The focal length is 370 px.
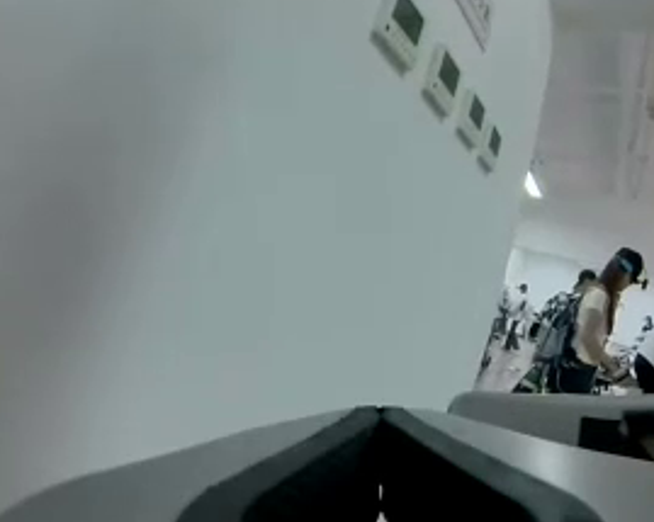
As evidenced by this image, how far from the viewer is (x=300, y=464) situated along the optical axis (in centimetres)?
7.7

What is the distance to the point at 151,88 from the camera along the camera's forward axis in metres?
0.23

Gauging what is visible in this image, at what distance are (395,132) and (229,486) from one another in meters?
0.44

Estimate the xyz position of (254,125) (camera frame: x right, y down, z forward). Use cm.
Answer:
(-6.4, -11.5, 29.8)

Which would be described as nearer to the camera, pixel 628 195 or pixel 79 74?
pixel 79 74

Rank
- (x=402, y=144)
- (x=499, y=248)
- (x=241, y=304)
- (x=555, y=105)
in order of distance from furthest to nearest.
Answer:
(x=555, y=105), (x=499, y=248), (x=402, y=144), (x=241, y=304)

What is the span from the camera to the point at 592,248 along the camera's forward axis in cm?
415.1

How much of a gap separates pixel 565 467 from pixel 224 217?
0.28 meters

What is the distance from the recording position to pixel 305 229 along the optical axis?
1.227 ft

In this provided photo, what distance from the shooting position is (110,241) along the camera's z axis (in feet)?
0.79

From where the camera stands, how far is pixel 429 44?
1.468 feet

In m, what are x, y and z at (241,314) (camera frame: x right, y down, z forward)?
(-0.080, 0.050, 0.341)

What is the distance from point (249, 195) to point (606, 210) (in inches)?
214.44

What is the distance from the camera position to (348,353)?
490 millimetres

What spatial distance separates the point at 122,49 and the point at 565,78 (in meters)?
3.68

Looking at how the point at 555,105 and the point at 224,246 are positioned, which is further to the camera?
the point at 555,105

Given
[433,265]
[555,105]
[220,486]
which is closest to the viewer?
[220,486]

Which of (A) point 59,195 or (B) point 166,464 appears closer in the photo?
(B) point 166,464

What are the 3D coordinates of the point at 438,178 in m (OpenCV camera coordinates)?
(0.180, -0.133, 0.561)

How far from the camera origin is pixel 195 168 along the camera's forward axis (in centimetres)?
27.2

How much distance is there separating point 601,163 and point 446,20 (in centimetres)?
451.9

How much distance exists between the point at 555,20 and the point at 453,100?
0.90m

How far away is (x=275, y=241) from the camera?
1.146 feet
